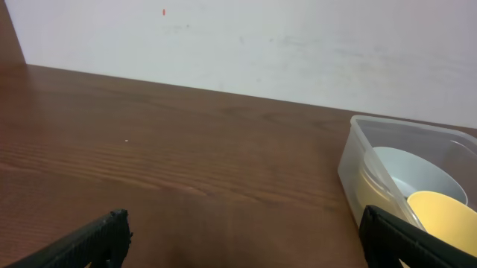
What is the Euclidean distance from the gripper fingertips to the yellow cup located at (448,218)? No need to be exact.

I'd put it at 26 centimeters.

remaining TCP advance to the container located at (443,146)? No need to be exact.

26 centimeters forward.

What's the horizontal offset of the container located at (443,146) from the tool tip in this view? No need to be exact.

My estimate is 32 centimeters to the right.

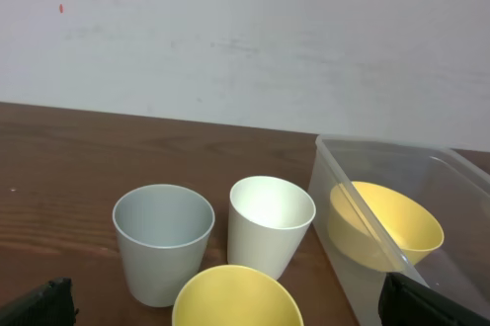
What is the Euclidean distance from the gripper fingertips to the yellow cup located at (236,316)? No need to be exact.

I'd put it at 15 centimeters.

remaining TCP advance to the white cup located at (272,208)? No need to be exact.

21 centimeters forward.

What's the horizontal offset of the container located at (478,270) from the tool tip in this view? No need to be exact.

My estimate is 28 centimeters to the right.

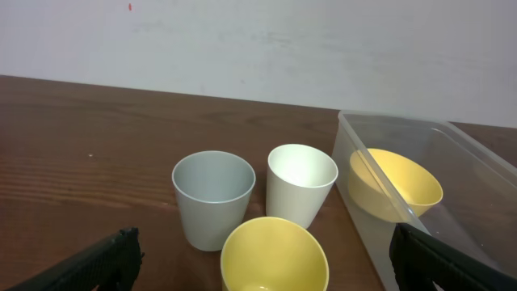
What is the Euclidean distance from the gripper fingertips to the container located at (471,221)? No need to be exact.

I'd put it at 38 centimeters.

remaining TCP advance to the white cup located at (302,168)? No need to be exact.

21 centimeters forward.

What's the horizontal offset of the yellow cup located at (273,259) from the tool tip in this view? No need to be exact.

My estimate is 1 centimeter to the right.

